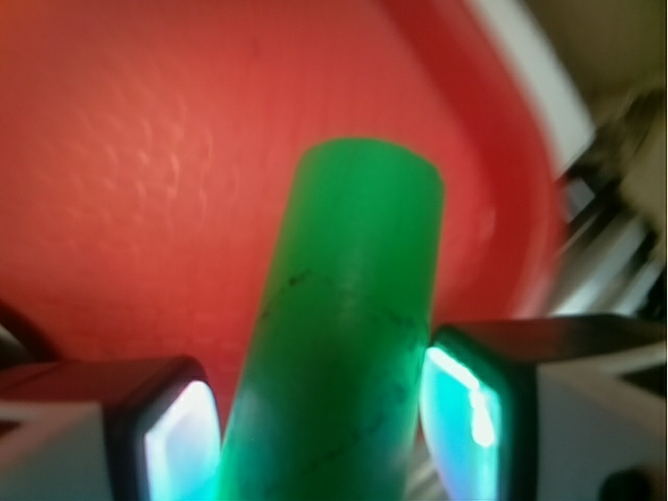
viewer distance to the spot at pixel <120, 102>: 3.5 inches
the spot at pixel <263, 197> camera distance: 3.9 inches
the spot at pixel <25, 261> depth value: 3.3 inches
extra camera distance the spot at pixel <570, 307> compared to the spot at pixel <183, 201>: 1.2 inches
